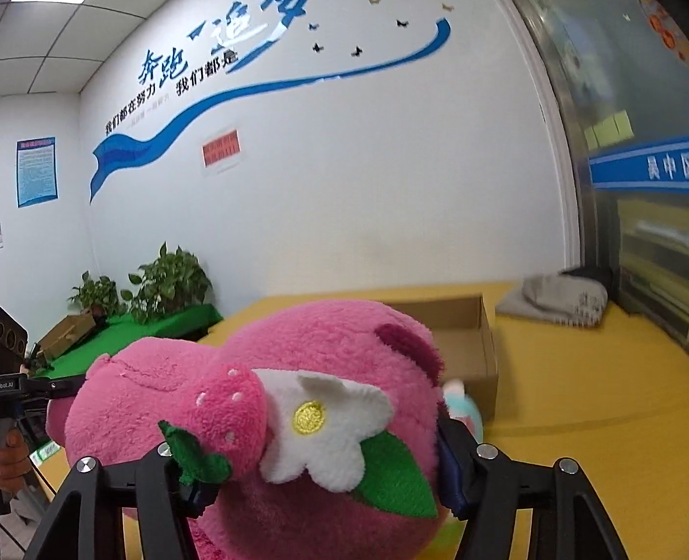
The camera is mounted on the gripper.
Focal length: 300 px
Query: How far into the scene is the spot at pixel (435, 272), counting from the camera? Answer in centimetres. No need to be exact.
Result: Relative to the camera, the spot at pixel (435, 272) sits at a depth of 112 centimetres.
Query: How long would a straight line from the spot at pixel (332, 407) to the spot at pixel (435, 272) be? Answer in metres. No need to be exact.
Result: Between the spot at pixel (332, 407) and the spot at pixel (435, 272), the distance is 1.10 metres.
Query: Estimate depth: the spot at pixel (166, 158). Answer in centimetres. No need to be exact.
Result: In camera coordinates, the spot at pixel (166, 158) has a depth of 138 centimetres.
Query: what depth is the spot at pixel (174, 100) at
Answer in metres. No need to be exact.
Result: Relative to the camera, the spot at pixel (174, 100) sits at a depth of 1.27 metres.
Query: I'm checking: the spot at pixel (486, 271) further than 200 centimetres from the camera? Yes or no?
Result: no
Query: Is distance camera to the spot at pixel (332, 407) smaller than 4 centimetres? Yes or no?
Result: no
